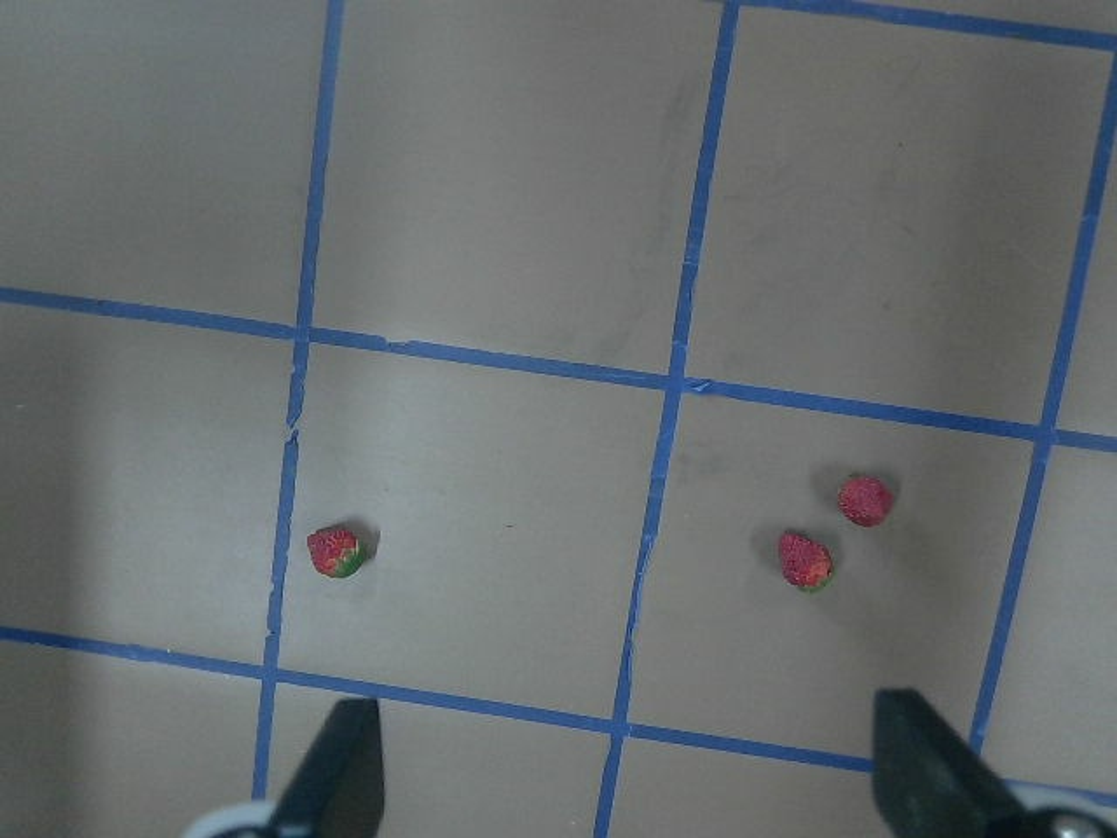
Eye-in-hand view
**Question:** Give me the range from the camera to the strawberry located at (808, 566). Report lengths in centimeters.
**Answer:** 50.0

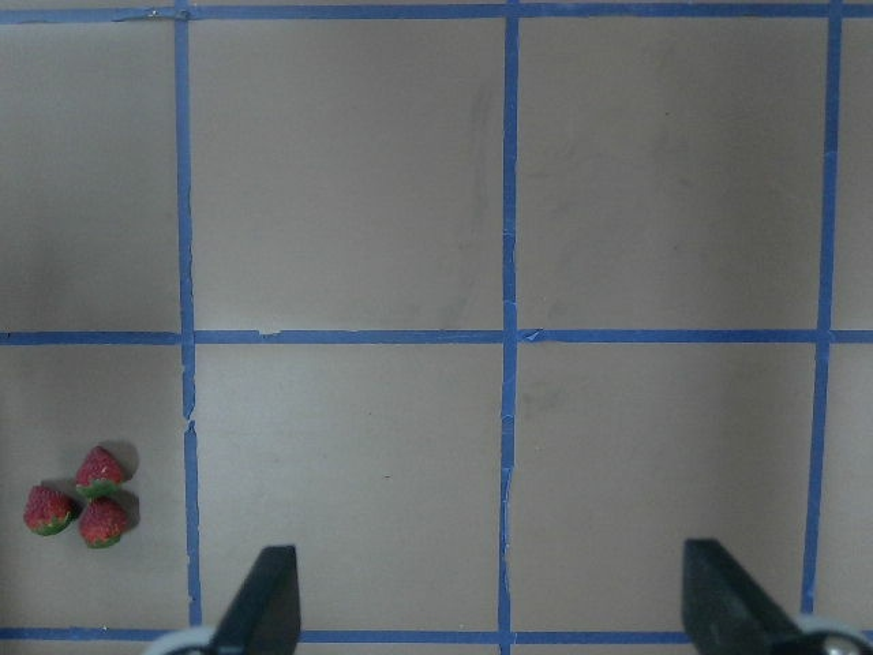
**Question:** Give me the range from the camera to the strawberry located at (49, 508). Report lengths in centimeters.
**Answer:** 47.2

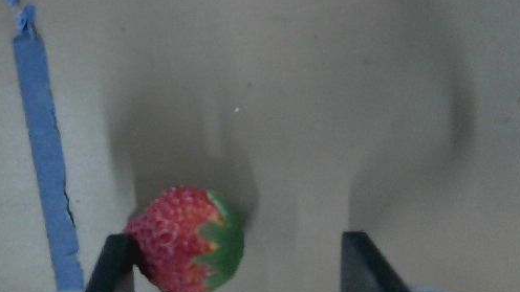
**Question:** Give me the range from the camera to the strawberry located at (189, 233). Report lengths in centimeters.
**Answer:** 13.4

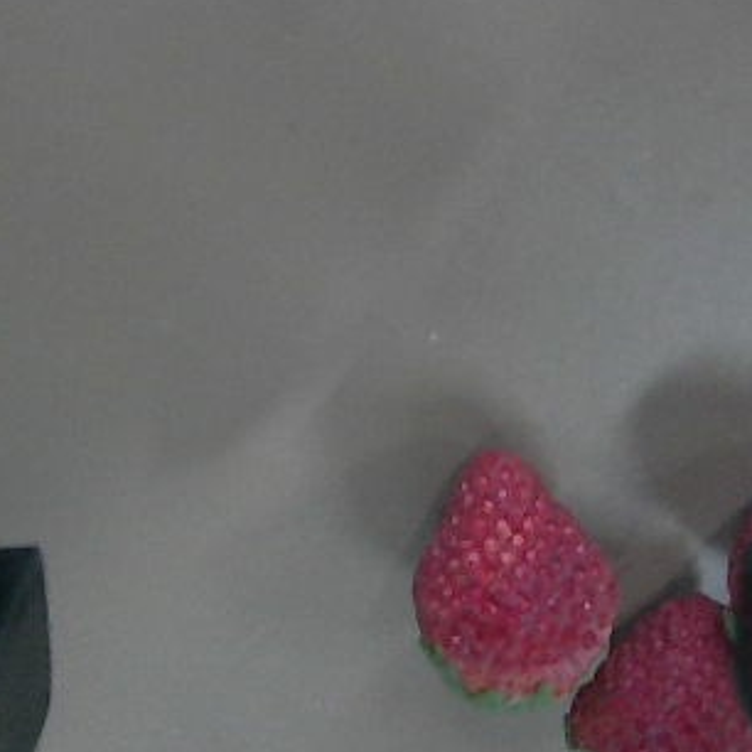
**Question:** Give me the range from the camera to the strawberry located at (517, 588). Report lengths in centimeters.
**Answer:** 17.0

